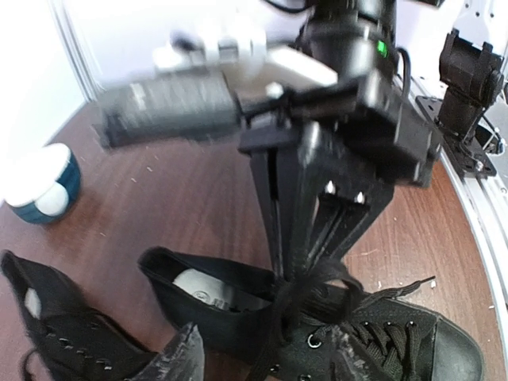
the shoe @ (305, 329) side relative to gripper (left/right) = right
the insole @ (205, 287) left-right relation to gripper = left
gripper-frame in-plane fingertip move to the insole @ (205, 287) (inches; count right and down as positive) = -1.6, 1.6
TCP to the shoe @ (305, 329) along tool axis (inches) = 1.3
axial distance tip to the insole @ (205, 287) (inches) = 2.8
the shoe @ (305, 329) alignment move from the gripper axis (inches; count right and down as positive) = 1.0, 1.5
